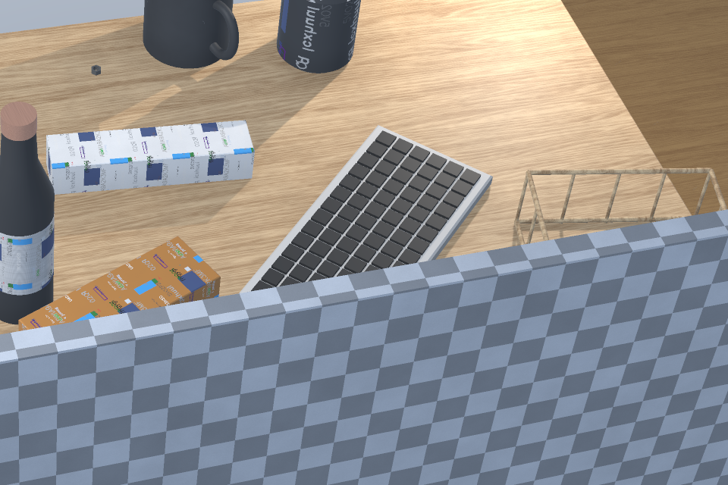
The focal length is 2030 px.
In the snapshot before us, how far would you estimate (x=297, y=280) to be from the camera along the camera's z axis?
188.9 centimetres

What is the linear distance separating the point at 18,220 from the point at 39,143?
0.273 m

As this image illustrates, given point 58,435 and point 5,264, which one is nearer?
point 58,435

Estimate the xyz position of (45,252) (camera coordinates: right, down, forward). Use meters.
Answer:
(-0.279, 0.009, 1.781)

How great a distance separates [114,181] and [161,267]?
204 mm

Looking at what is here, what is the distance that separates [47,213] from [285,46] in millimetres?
439

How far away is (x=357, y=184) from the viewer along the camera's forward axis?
198.3 centimetres

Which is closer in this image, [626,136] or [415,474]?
[415,474]

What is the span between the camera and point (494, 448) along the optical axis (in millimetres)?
1379

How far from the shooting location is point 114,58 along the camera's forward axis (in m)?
2.095

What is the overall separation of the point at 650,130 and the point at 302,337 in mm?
2105

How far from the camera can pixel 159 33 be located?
6.807 feet

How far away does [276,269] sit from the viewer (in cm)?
189.5

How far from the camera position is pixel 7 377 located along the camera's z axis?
3.803 feet

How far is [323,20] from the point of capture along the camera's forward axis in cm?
205.6

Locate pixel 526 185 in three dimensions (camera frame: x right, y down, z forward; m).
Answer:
(0.157, -0.055, 1.956)

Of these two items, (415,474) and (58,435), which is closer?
(58,435)
